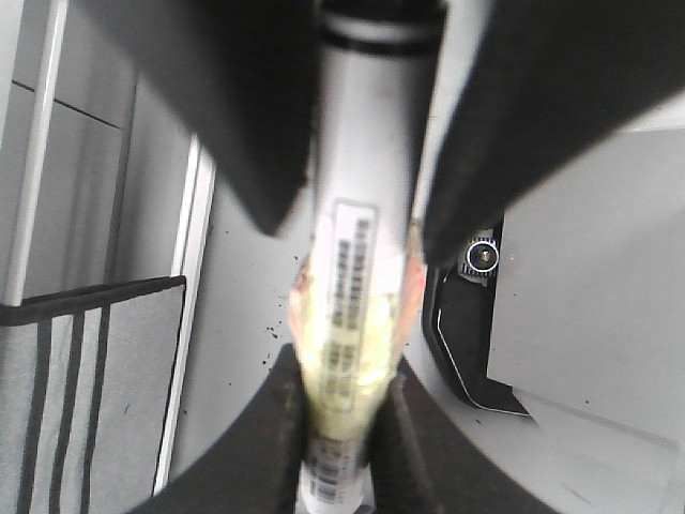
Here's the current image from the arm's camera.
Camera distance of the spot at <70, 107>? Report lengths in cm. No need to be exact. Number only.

76

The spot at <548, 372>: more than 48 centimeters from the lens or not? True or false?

True.

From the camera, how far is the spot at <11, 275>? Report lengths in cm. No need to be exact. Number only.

31

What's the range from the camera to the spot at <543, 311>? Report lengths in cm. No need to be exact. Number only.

68

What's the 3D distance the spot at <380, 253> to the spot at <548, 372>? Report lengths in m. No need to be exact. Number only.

0.65

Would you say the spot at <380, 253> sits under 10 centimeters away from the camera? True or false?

True.

